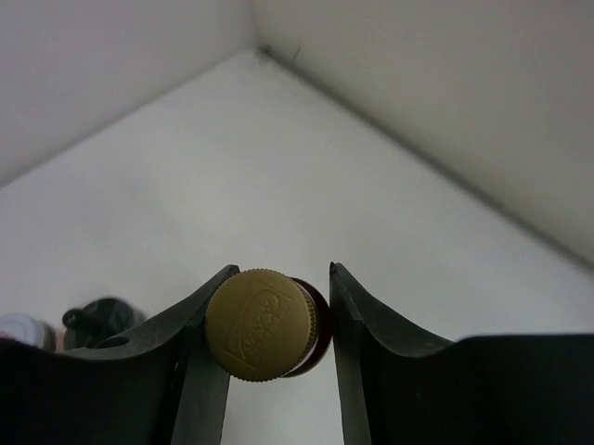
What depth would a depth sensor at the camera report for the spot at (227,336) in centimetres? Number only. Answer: 9.4
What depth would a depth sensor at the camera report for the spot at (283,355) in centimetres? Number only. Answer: 9.3
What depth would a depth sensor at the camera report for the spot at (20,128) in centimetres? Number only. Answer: 54.2
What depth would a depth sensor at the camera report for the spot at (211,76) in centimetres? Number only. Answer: 66.8
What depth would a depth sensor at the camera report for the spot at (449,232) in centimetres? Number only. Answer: 44.7
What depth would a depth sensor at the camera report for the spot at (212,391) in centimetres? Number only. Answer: 9.6
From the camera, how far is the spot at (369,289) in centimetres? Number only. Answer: 41.7
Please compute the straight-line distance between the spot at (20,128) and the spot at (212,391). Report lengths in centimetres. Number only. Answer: 62.3
